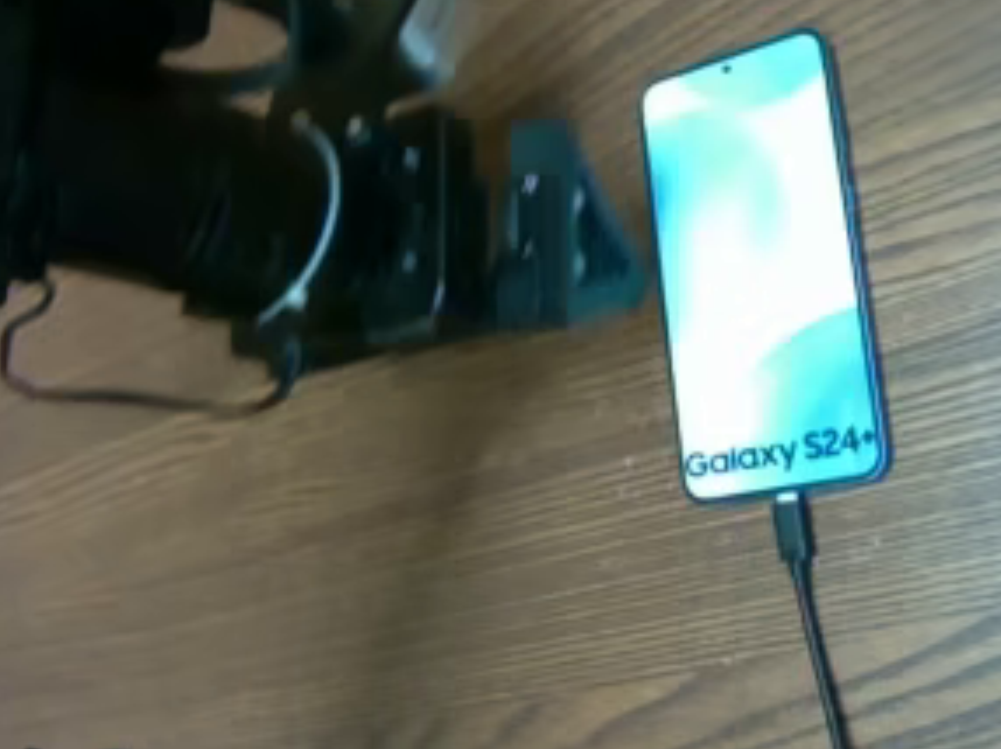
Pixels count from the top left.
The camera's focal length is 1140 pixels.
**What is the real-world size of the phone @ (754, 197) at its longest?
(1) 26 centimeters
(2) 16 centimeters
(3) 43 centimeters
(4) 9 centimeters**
(2)

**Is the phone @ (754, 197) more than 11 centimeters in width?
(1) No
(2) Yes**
(1)

